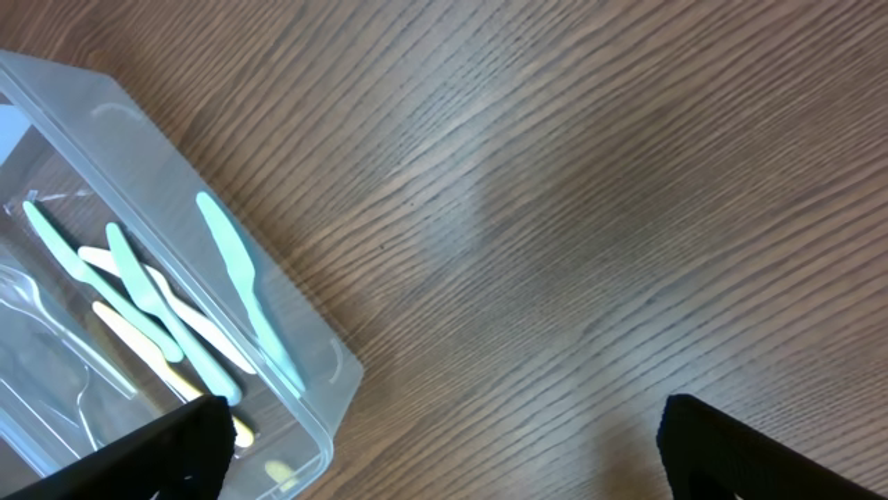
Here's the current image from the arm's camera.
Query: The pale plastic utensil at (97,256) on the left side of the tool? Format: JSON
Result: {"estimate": true}
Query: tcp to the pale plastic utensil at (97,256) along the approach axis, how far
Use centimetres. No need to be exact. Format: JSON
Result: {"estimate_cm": 25}
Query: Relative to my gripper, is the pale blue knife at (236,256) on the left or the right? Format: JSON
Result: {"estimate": "left"}
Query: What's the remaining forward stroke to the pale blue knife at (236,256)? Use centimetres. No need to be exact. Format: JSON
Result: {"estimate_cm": 23}
